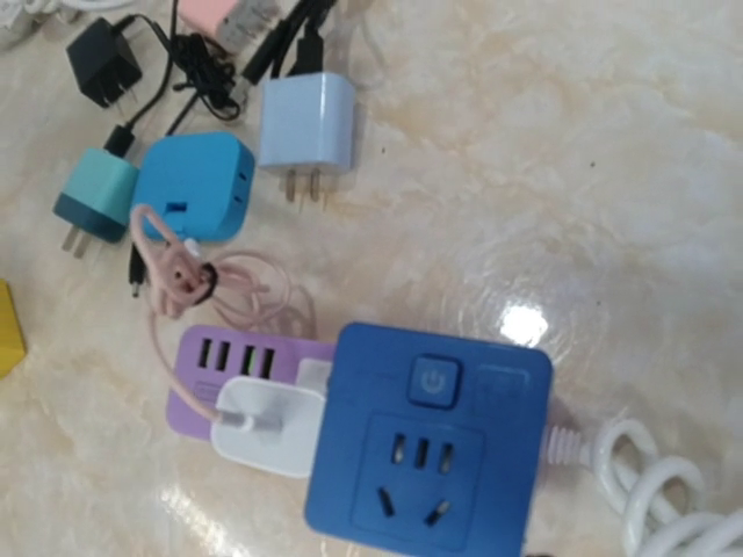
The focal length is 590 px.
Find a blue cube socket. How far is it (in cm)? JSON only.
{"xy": [426, 458], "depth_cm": 14.8}
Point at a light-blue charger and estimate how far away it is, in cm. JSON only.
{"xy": [194, 180], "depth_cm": 29.5}
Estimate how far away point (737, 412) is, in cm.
20.0
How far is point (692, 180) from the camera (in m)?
0.23
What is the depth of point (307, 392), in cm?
18.2
